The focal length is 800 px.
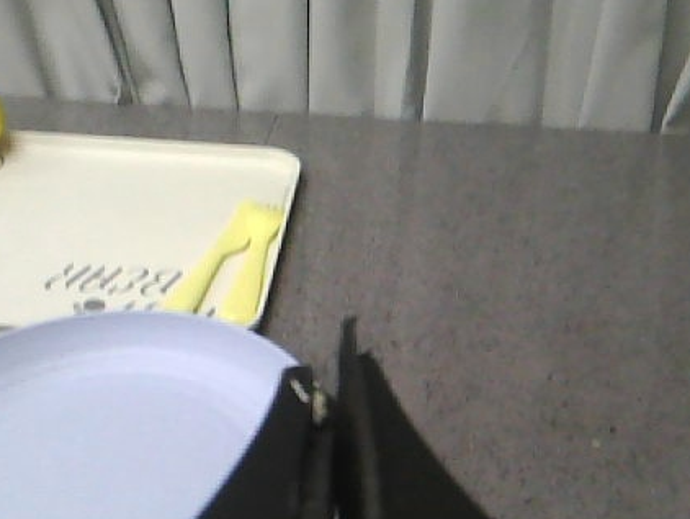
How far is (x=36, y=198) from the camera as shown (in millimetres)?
608

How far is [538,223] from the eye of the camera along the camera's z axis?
615 millimetres

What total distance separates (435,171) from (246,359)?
0.314 m

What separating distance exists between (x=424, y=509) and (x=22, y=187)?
0.608m

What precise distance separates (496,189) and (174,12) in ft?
1.134

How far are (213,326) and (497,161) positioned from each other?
1.172 feet

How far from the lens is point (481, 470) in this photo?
407 mm

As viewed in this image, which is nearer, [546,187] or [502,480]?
[502,480]

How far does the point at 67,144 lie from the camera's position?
2.235 feet

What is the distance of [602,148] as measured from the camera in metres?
0.737

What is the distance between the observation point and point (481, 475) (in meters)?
0.405

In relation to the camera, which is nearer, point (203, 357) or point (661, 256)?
point (203, 357)

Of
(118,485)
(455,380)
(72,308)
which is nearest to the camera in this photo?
(118,485)

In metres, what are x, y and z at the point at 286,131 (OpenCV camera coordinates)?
(-0.054, -0.119, 0.744)

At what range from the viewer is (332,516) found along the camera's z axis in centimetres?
9.5

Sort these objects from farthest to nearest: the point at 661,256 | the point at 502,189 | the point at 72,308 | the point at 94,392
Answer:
the point at 502,189, the point at 661,256, the point at 72,308, the point at 94,392

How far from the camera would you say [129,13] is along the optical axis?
0.737m

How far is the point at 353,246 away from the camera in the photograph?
578 millimetres

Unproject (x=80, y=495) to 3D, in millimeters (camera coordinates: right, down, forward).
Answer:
(-123, 109, 381)

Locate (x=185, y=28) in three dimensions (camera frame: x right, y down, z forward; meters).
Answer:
(-0.151, -0.218, 0.745)

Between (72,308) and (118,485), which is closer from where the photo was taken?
(118,485)

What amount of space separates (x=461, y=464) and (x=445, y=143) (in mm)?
387

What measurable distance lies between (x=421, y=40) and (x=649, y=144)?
0.757 feet
